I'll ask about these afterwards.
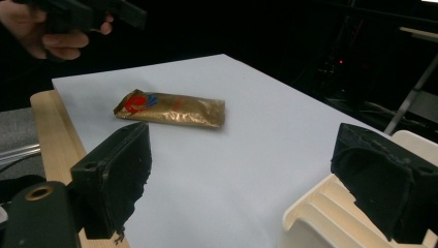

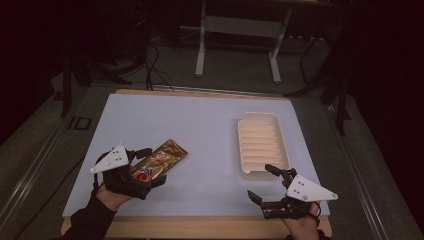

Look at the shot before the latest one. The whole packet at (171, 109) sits 403 millimetres from the camera.
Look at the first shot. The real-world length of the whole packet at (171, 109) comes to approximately 197 millimetres.
